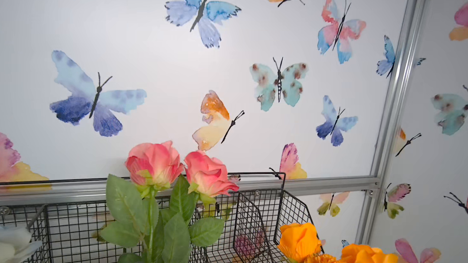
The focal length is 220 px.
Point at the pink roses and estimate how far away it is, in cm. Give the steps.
Pixel: (156, 162)
Opposite edges: (130, 175), (179, 155)
Size in pixels = sqrt((179 - 130)**2 + (175 - 155)**2) = 53 px
Physical size ~ 6.4 cm
Distance from the camera = focal length * physical size / size in pixels = 220 * 6.4 / 53 = 26.6 cm
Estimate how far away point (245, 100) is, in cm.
44.7
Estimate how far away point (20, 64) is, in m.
0.30
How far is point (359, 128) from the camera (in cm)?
59.2
